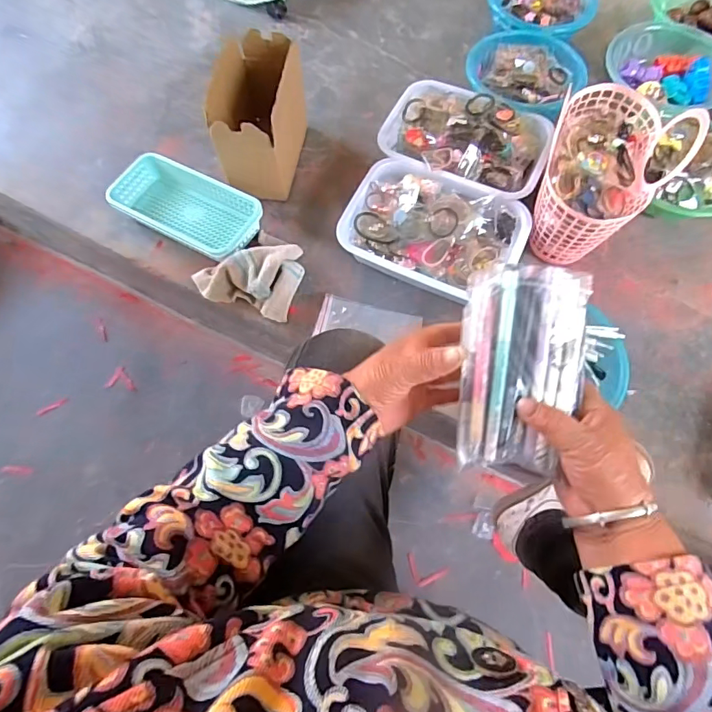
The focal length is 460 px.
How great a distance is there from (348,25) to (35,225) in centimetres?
80.8

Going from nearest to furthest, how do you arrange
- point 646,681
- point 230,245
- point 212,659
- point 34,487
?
point 212,659, point 646,681, point 230,245, point 34,487

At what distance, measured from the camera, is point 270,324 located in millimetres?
774

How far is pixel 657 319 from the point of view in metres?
0.76

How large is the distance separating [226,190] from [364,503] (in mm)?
606

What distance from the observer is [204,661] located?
211mm

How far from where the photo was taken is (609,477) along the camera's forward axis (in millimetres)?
320

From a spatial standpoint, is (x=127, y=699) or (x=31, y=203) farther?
(x=31, y=203)

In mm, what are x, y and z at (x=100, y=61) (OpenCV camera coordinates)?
(-554, -637, 996)

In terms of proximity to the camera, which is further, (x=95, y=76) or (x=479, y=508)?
(x=95, y=76)

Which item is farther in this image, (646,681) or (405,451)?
(405,451)

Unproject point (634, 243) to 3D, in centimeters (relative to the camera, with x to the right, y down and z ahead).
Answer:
(49.6, -19.9, 82.1)

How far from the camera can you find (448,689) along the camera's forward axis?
0.22 m

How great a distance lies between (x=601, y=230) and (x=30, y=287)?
110.8cm

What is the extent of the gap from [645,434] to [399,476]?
0.40 metres

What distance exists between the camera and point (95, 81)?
0.98 m

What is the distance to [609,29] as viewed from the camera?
1061 millimetres

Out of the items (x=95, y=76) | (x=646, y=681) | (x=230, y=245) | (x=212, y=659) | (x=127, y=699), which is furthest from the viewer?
(x=95, y=76)

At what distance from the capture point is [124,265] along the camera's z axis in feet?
2.88

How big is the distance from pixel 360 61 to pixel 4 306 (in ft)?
3.04

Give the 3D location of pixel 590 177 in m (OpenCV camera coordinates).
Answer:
(0.357, -0.271, 0.702)

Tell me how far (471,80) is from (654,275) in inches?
19.51

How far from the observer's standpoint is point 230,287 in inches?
30.41
